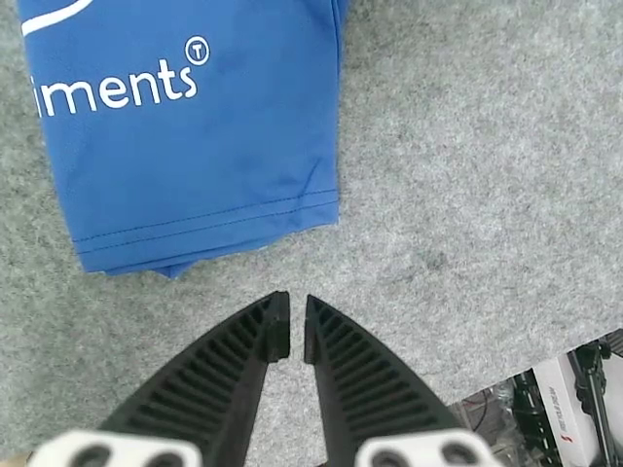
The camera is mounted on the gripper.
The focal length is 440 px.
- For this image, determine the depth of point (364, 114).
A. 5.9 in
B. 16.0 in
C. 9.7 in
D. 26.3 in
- C
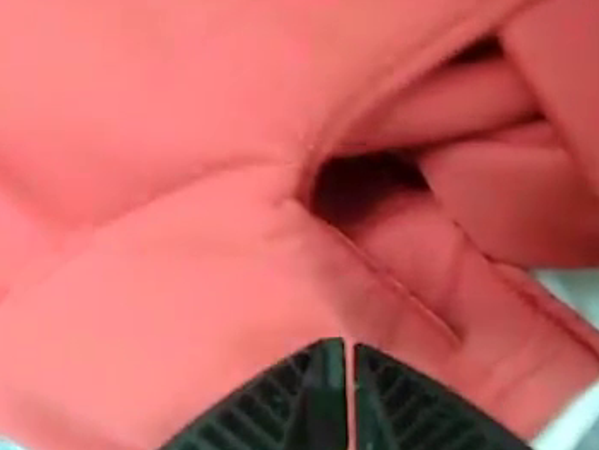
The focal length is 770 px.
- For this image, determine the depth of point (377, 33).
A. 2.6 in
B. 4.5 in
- B
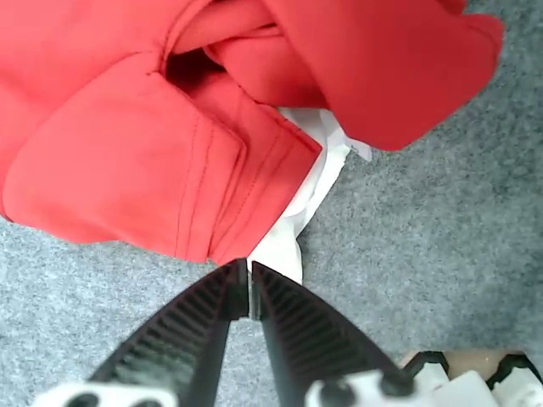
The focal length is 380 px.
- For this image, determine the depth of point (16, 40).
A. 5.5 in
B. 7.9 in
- A
